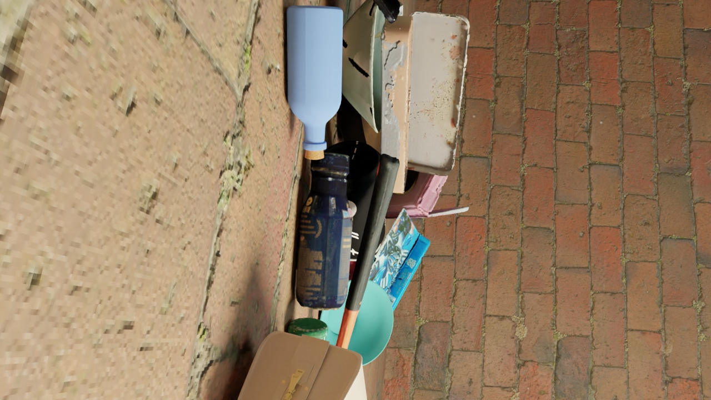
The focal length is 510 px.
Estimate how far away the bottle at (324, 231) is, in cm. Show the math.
Edges: (331, 153), (319, 309)
Real size: about 16.3 cm
Size in the image = sqrt((331 - 319)^2 + (309 - 153)^2) = 156 px
Depth = focal length * real size / size in the image = 510 * 16.3 / 156 = 53.3 cm
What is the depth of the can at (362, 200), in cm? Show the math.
Edges: (330, 146), (356, 259)
Real size: about 14.4 cm
Size in the image = sqrt((356 - 330)^2 + (259 - 146)^2) = 116 px
Depth = focal length * real size / size in the image = 510 * 14.4 / 116 = 63.3 cm
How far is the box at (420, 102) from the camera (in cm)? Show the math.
Edges: (421, 12), (403, 193)
Real size: about 22.4 cm
Size in the image = sqrt((421 - 403)^2 + (193 - 12)^2) = 182 px
Depth = focal length * real size / size in the image = 510 * 22.4 / 182 = 62.8 cm
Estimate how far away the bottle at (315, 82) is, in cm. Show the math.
Edges: (315, 5), (315, 160)
Real size: about 13.7 cm
Size in the image = 160 - 5 = 155 px
Depth = focal length * real size / size in the image = 510 * 13.7 / 155 = 45.1 cm
